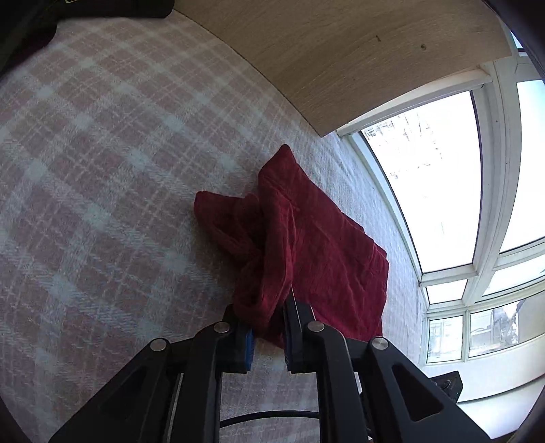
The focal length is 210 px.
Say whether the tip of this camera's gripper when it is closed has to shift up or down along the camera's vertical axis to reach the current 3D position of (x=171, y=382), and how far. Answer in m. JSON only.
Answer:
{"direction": "down", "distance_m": 0.022}

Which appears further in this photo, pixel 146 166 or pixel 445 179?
pixel 445 179

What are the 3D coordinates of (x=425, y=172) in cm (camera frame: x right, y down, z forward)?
(41.4, -15.3, 43.0)

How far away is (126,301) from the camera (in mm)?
63

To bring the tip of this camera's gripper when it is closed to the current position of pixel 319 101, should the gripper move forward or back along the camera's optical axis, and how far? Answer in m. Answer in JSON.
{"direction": "forward", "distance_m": 0.107}

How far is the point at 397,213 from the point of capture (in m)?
0.48

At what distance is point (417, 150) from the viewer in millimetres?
387

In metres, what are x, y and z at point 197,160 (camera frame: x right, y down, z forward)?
(-0.038, -0.036, 0.100)

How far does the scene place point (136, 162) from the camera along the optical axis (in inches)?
3.01

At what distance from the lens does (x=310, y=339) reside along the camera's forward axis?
73 mm

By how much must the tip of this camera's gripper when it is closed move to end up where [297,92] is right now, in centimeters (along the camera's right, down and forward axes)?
(3.6, -21.1, 9.6)

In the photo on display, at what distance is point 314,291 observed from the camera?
0.14 meters

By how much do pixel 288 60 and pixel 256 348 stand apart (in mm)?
301

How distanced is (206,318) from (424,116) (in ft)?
1.68

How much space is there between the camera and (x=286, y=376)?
0.11 metres

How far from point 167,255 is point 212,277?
0.02 m

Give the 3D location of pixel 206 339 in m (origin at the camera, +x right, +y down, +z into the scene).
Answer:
(-0.024, 0.041, 0.069)

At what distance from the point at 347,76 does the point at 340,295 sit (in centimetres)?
26.5

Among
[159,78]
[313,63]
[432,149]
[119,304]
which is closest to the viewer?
[119,304]

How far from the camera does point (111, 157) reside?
68 millimetres

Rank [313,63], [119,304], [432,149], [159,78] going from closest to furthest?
[119,304] → [159,78] → [313,63] → [432,149]

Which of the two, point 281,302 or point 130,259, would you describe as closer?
point 130,259

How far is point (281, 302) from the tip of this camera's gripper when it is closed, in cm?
3.6

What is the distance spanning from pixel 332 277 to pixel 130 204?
13.6cm

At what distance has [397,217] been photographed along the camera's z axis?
472 mm

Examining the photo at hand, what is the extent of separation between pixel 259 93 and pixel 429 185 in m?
0.55

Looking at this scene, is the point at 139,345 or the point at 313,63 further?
the point at 313,63
